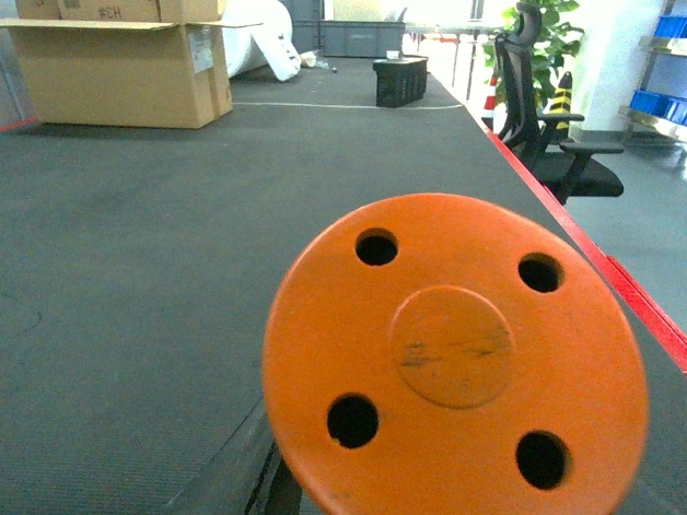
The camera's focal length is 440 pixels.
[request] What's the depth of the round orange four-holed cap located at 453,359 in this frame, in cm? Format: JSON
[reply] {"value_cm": 7.2}
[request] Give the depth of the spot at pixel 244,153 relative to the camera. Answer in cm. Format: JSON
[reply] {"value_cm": 99.3}
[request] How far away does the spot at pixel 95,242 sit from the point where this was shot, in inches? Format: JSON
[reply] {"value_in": 24.6}
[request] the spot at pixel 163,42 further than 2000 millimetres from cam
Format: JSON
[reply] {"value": false}
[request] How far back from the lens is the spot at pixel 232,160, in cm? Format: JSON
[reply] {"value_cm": 95.4}
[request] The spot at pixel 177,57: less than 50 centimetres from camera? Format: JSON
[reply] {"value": false}
